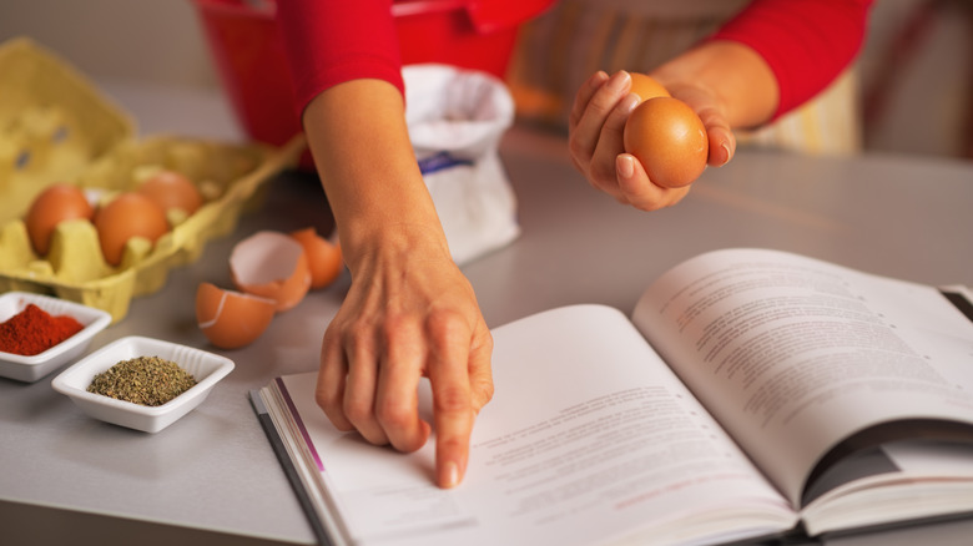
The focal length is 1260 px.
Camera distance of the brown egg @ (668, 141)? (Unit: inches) 26 inches
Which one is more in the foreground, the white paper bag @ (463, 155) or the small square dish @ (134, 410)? the small square dish
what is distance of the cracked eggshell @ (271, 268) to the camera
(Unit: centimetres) 79 centimetres
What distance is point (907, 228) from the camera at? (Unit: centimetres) 91 centimetres
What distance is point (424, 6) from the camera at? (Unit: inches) 35 inches
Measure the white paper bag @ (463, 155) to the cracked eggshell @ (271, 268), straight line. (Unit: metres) 0.14 metres
